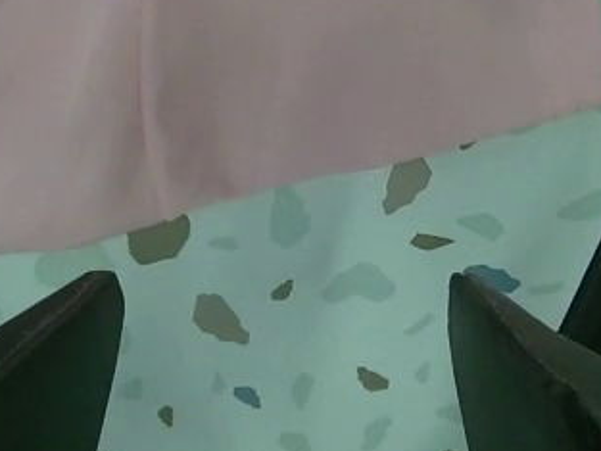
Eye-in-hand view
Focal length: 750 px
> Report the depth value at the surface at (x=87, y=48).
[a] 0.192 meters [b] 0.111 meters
a
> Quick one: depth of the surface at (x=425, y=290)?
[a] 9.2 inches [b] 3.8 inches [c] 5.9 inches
a
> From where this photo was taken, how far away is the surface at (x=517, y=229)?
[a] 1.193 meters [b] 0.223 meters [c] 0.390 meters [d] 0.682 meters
b
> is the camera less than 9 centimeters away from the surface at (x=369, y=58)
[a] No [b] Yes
a
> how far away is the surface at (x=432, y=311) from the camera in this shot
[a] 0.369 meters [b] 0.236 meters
b
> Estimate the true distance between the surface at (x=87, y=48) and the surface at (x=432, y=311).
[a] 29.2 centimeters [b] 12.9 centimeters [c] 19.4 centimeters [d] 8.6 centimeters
b
